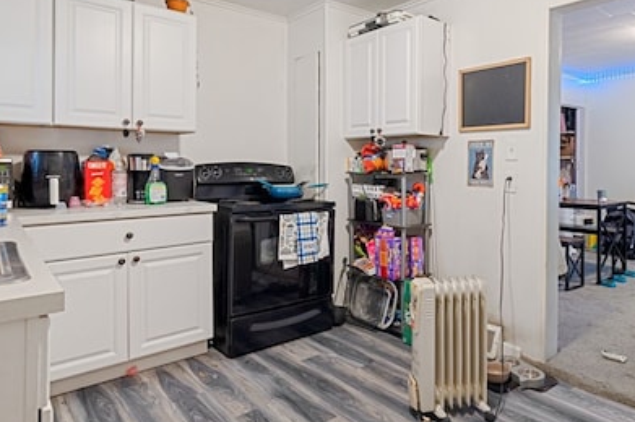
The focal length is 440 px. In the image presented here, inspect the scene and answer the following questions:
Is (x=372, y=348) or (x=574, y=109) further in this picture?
(x=574, y=109)

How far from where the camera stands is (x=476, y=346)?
2.16 meters

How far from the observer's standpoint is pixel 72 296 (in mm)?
2459

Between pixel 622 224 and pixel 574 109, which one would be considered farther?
pixel 574 109

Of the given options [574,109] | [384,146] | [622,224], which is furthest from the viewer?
[574,109]

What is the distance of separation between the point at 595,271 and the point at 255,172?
381 cm

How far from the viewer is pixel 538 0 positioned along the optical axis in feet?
7.85

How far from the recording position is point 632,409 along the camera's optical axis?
2093 millimetres

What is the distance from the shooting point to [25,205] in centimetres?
267

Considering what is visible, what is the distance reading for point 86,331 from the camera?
252 cm

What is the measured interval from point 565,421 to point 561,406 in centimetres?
13

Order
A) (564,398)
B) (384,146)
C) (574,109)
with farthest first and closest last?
(574,109), (384,146), (564,398)

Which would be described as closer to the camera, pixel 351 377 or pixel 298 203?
pixel 351 377

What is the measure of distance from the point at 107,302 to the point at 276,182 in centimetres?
143

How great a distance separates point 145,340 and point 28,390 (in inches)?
74.0

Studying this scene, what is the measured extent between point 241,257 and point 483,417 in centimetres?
163

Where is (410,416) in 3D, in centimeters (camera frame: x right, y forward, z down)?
(46, 216, 96)

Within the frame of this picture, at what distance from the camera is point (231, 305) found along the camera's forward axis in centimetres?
288

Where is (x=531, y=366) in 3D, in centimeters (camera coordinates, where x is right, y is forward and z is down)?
(129, 257, 91)

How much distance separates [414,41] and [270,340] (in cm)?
220

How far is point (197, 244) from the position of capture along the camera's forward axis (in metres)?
2.84

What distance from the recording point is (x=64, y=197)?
275cm

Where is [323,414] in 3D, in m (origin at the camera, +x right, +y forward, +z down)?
(0.05, 2.22, 0.95)
